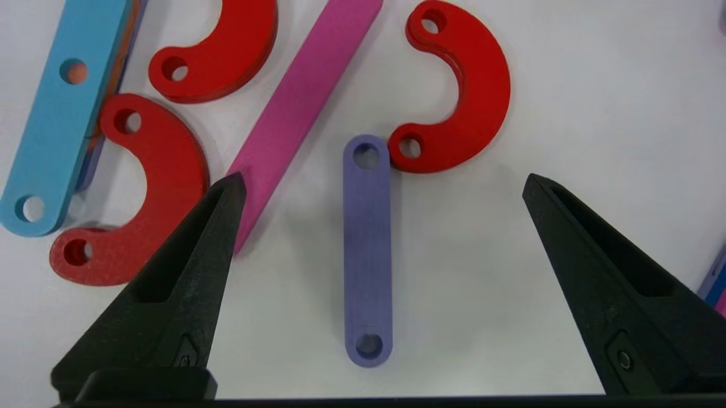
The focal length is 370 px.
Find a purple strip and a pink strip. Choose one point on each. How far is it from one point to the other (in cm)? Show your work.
Purple strip: pixel (366, 180), depth ≈ 13.7 cm
Pink strip: pixel (298, 100), depth ≈ 13.7 cm
Gap across the image ≈ 4.0 cm
Depth gap = 13.7 - 13.7 = 0.0 cm
Distance = √(gap across the image² + depth gap²) = √(4.0² + 0.0²) = 4.0 cm
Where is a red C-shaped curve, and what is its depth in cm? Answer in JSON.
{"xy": [452, 139], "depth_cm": 14.2}
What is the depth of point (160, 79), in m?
0.13
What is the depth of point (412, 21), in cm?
14.3
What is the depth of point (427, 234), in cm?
14.5
